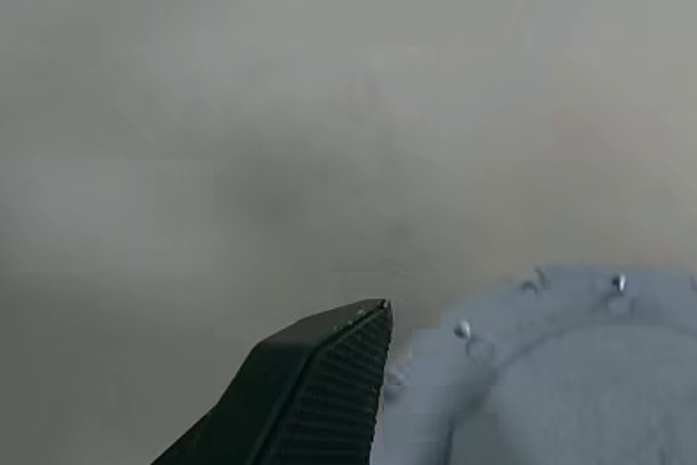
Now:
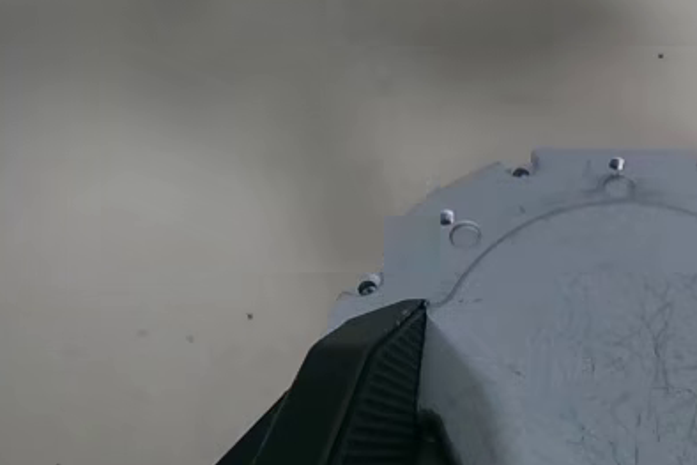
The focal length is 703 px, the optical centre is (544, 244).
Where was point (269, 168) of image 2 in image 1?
hidden
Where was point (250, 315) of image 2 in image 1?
out of view
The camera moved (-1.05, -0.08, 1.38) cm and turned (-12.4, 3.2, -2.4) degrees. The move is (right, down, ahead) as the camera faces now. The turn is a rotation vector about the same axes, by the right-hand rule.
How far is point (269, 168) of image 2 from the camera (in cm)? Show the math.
Match in image 1: hidden, so can't triangulate
Estimated depth ≈ 14.8 cm
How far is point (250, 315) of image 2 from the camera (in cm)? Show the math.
Match in image 1: out of view, so can't triangulate
Estimated depth ≈ 13.2 cm
